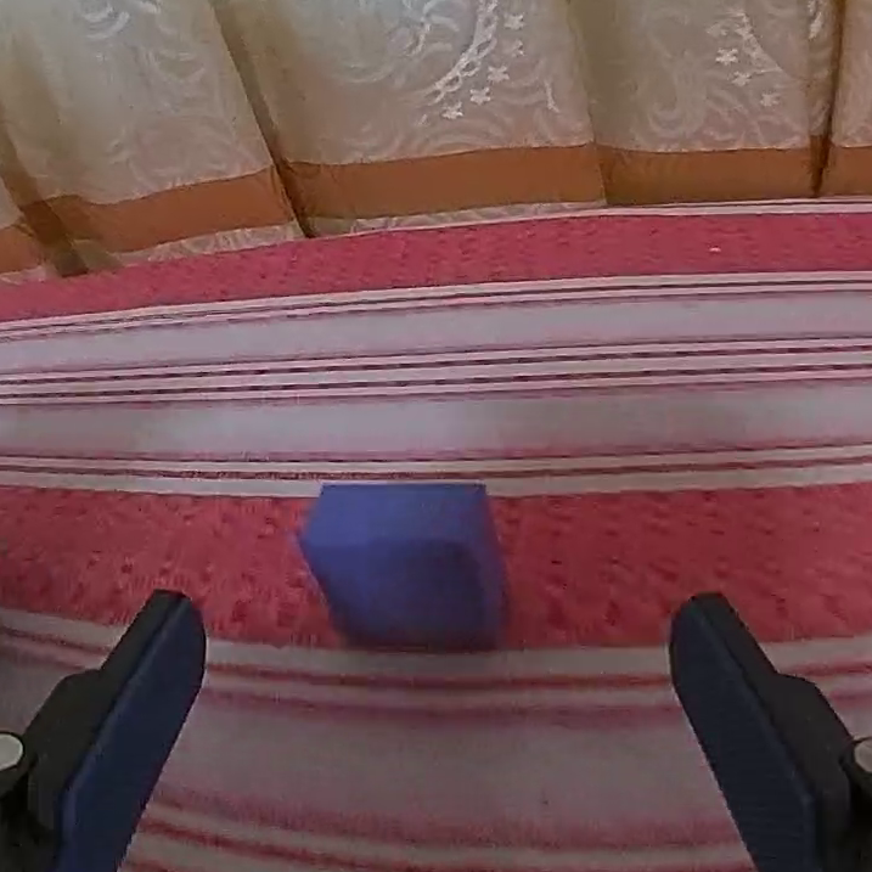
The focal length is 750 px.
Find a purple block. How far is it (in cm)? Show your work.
Location: (409, 561)
Edges: (308, 566), (502, 566)
Size in the image = 502 − 308 = 194 px
Real size ≈ 4.2 cm
Distance = focal length × real size ÷ size in the image = 750 × 4.2 ÷ 194 = 16.2 cm
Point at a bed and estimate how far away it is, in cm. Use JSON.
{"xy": [669, 840], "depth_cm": 12.6}
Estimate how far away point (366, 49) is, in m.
0.309
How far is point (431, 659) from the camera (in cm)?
17.1
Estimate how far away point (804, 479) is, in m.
0.195
